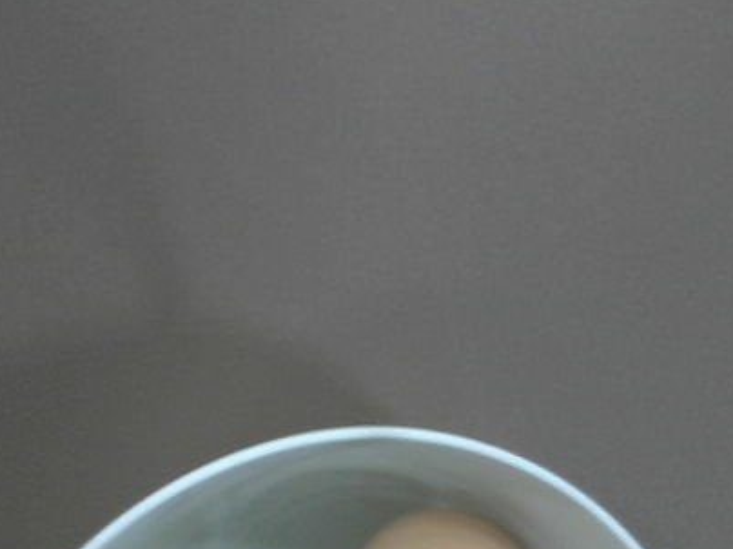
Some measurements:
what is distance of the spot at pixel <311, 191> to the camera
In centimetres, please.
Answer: 17.6 centimeters
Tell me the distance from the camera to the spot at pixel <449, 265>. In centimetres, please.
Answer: 18.1 centimeters
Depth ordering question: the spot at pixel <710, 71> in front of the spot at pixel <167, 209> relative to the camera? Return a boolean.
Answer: False
